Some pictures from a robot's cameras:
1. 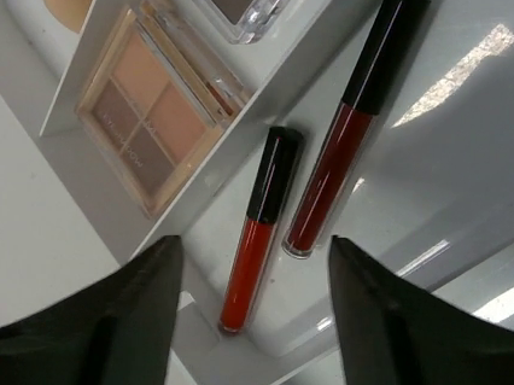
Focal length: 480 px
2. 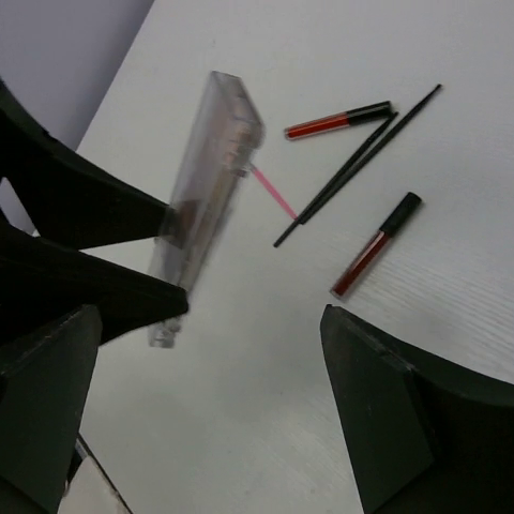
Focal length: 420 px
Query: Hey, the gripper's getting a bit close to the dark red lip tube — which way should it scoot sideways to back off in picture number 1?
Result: left
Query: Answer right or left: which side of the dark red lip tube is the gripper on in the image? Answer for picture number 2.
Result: left
